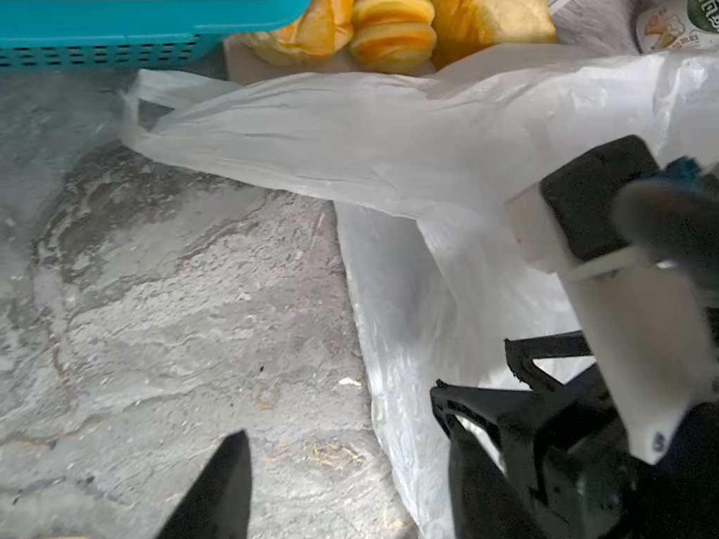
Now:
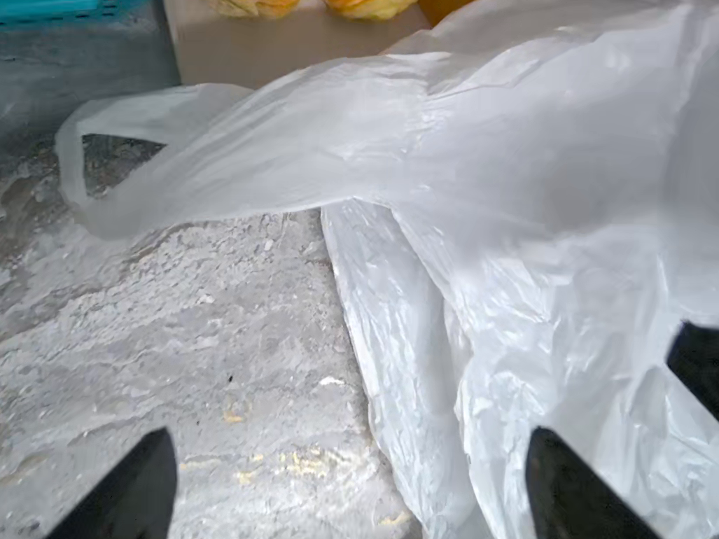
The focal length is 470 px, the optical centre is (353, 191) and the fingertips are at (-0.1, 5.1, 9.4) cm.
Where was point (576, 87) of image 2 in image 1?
[563, 115]
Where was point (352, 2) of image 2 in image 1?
[376, 56]
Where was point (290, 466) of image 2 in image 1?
[310, 456]
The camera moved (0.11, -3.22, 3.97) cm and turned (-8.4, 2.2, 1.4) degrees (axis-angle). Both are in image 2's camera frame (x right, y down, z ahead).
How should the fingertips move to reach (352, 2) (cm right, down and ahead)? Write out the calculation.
In image 1: (376, 56)
Lens distortion: small
Without the rotation = (376, 56) rotated by (8.4, -2.2, -1.4) degrees = (354, -23)
Shift in y = -23 - 2 = -25 px
Pixels from centre = -23 - 191 = -214 px
Depth = (focal length * move down - pixels from centre * move ahead) / shift = (470 * (-3.22) - (-214) * 3.97) / (-25) = (-1513.4 - (-849.58)) / (-25) = -663.82 / (-25) = 26.6 cm
Right of the camera: about -0.1 cm
Down from the camera: about -10.0 cm
Offset = (right, down, depth) - fingertips = (-0.1, -10.0, 26.6) - (-0.1, 5.1, 9.4) = (0.0, -15.1, 17.2) cm
Between the fingers? no
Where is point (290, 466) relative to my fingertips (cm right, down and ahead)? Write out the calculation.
In image 1: (310, 456)
Lens distortion: small
Without the rotation = (310, 456) rotated by (8.4, -2.2, -1.4) degrees = (300, 373)
Shift in y = 373 - 466 = -93 px
Pixels from centre = 373 - 191 = 182 px
Depth = (focal length * move down - pixels from centre * move ahead) / shift = (470 * (-3.22) - 182 * 3.97) / (-93) = (-1513.4 - 722.54) / (-93) = -2235.94 / (-93) = 24.0 cm
Right of the camera: about -3.3 cm
Down from the camera: about 13.2 cm
Offset = (right, down, depth) - fingertips = (-3.3, 13.2, 24.0) - (-0.1, 5.1, 9.4) = (-3.2, 8.1, 14.6) cm
Between the fingers? no
